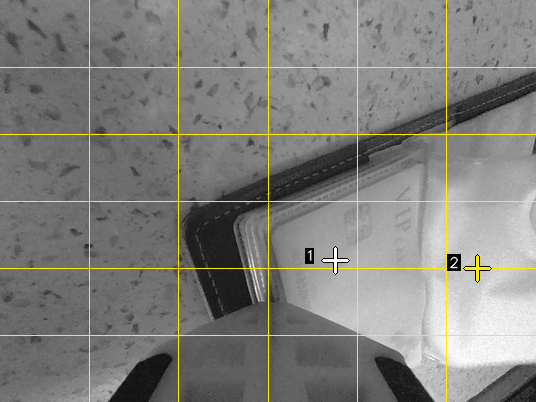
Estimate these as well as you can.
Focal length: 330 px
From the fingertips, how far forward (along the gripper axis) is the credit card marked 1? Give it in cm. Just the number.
0.9

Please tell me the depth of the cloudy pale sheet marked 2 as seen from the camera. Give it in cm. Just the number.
12.1

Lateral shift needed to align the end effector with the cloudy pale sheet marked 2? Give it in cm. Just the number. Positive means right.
7.7

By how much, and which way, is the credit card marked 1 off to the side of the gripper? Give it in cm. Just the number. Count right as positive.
1.8

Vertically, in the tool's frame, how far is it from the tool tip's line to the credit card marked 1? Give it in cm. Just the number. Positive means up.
1.5

